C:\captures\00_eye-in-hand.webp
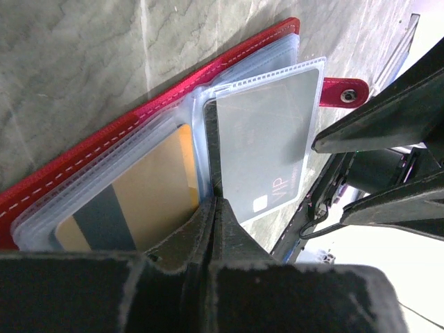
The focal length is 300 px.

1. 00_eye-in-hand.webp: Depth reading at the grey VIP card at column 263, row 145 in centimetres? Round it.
14
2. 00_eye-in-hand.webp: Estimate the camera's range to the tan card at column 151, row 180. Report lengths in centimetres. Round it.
10
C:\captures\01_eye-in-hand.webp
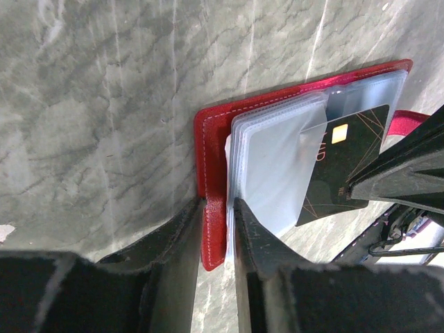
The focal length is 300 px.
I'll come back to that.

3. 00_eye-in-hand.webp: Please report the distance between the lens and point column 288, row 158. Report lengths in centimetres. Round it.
16
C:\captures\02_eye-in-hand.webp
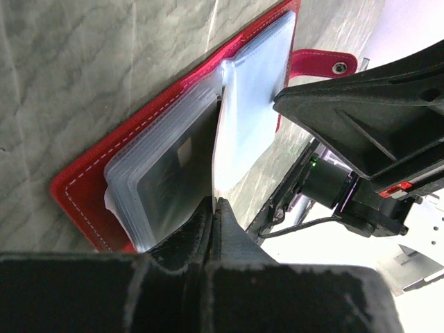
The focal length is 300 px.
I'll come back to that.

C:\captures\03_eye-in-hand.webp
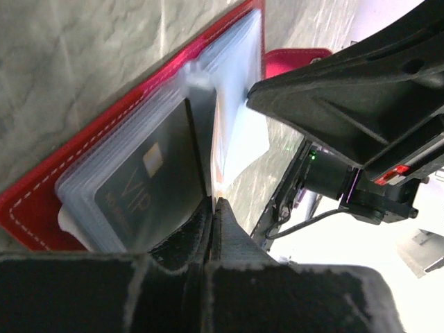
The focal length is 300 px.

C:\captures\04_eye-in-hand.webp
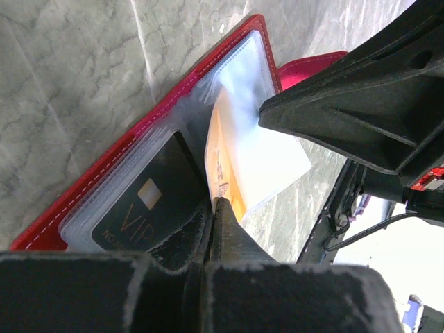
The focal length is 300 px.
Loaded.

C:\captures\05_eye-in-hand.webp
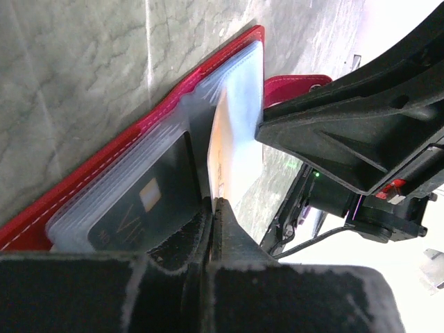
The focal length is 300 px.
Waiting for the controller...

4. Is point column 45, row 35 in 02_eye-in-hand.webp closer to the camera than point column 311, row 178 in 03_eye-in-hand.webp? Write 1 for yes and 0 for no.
1
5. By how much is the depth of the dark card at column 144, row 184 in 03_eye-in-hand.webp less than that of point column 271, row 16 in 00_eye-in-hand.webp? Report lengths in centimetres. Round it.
3
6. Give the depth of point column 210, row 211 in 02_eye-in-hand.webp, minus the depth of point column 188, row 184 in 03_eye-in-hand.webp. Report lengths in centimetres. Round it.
-2
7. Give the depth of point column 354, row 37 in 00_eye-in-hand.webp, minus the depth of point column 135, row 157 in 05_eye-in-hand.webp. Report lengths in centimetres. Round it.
14
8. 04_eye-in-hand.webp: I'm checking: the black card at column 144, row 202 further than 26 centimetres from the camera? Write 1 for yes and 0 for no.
0
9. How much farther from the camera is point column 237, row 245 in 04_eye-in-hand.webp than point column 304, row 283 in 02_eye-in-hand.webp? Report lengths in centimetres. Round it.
5
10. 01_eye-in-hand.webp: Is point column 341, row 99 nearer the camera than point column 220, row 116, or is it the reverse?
point column 220, row 116
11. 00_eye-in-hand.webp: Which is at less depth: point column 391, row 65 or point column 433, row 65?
point column 433, row 65
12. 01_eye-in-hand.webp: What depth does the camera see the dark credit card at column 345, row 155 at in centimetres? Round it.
19
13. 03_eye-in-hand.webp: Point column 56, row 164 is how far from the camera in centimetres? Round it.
9
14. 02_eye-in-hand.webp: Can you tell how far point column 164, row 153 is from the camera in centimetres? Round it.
11
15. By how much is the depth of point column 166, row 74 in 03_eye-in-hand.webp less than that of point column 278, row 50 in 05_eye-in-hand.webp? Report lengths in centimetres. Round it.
9
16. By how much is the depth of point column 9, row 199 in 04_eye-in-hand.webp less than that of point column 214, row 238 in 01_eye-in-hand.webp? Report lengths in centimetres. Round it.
8
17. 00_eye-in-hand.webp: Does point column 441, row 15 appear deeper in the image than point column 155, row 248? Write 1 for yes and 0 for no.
1
